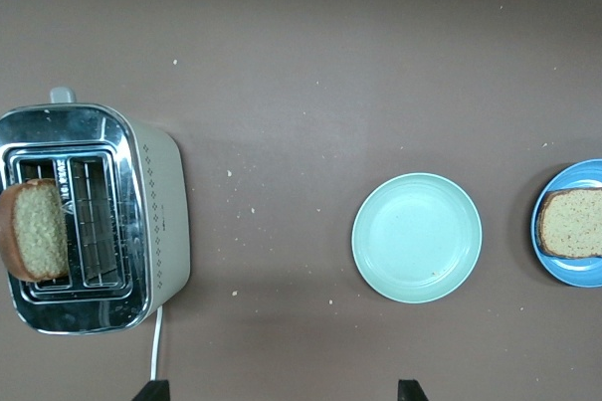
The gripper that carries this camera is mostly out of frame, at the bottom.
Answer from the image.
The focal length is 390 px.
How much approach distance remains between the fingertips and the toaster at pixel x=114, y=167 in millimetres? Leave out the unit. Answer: 248
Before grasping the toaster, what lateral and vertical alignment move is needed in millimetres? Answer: left by 194 / up by 119
